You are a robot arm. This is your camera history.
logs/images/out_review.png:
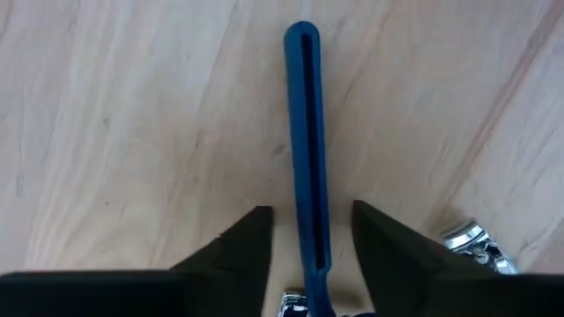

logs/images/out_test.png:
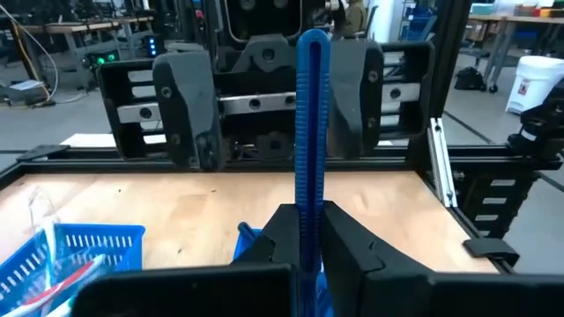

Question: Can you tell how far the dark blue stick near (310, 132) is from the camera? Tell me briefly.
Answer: Maybe 3.7 inches.

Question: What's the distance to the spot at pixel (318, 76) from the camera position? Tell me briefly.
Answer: Depth: 3.6 inches.

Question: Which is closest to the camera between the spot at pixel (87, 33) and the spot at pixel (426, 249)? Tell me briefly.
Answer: The spot at pixel (426, 249), by the look of it.

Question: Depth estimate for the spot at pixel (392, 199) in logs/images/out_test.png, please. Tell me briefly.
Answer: The camera is 18.0 inches from the spot at pixel (392, 199) in logs/images/out_test.png.

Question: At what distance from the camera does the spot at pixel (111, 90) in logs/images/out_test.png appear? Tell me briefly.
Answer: The depth is 6.0 inches.

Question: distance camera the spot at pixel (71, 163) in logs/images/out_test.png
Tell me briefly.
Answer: The camera is 20.2 inches from the spot at pixel (71, 163) in logs/images/out_test.png.

